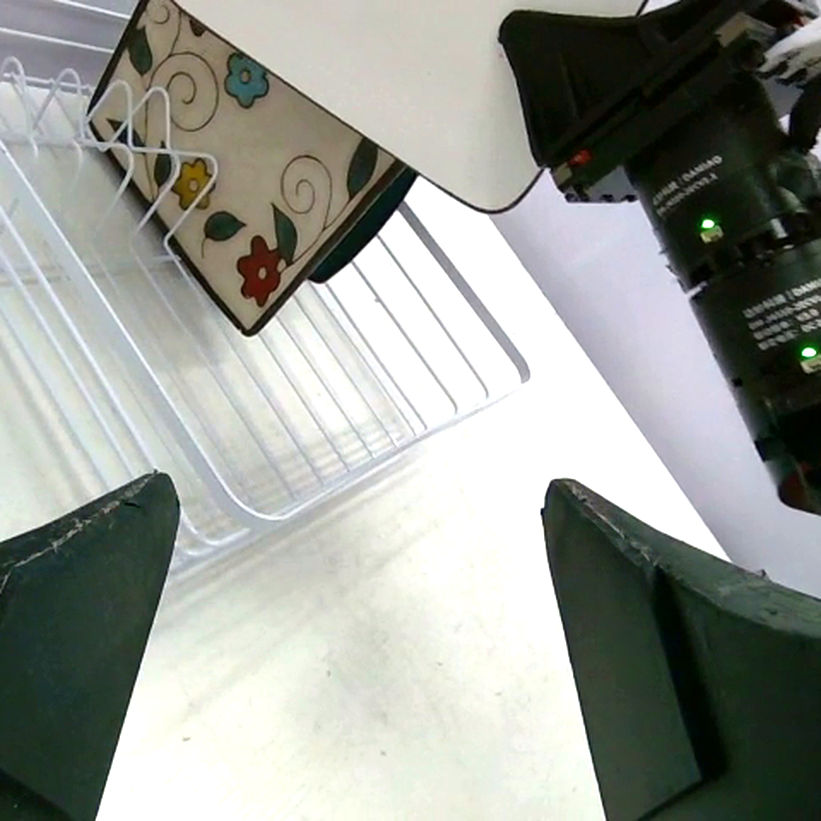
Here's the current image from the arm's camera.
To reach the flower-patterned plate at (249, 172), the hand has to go left.
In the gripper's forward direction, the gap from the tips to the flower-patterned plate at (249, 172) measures 31cm.
